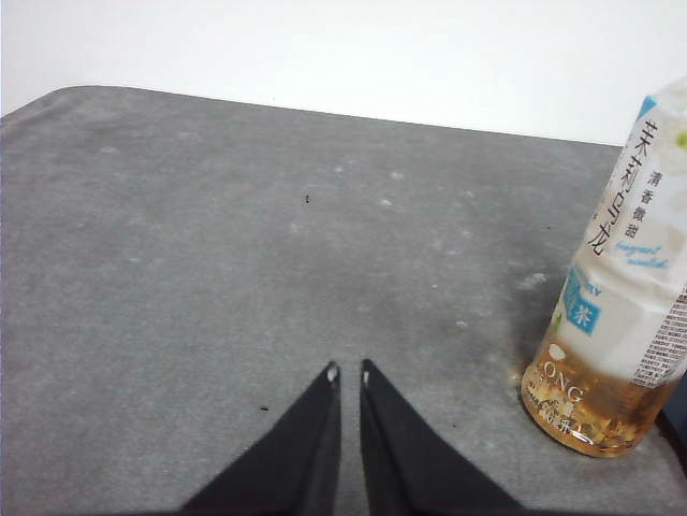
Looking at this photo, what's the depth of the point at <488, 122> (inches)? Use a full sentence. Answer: Looking through the camera, the point at <488, 122> is about 27.4 in away.
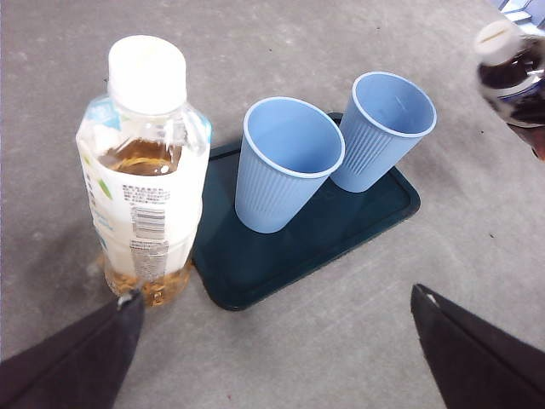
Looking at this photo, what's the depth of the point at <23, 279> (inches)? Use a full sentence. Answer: Looking through the camera, the point at <23, 279> is about 11.7 in away.
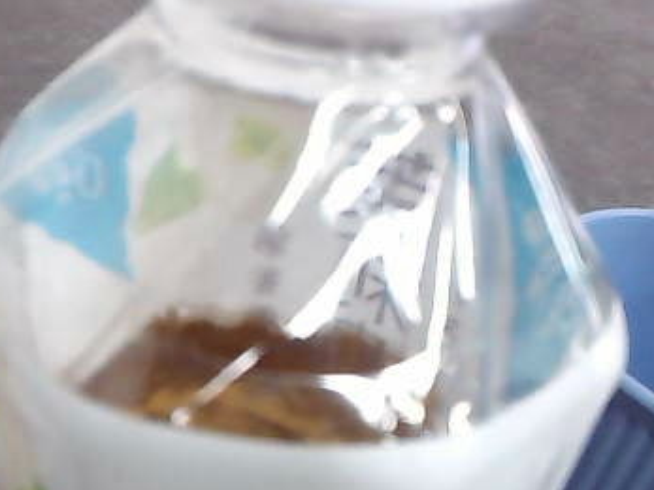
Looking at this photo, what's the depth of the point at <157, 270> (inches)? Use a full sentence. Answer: Looking through the camera, the point at <157, 270> is about 5.5 in away.
